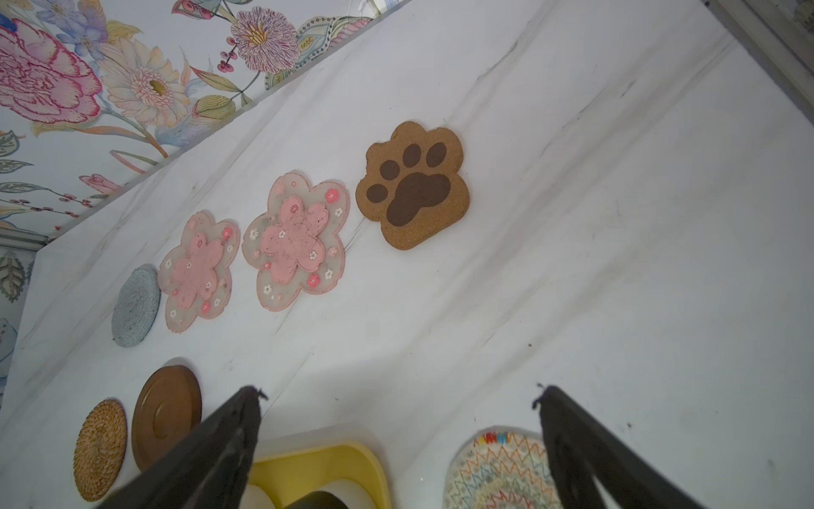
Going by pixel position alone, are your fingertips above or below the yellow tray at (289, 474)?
Above
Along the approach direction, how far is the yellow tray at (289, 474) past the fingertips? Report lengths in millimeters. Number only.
81
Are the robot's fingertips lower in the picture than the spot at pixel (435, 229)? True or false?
True
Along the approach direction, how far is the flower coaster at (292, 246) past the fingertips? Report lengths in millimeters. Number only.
230
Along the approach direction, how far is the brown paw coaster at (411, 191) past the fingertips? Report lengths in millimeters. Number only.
209
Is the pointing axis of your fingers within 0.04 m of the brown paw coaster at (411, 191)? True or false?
True
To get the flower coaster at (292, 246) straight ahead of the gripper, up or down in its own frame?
down
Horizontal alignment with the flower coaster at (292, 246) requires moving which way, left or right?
left
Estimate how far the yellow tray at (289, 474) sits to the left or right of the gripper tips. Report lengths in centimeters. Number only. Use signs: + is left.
9.4
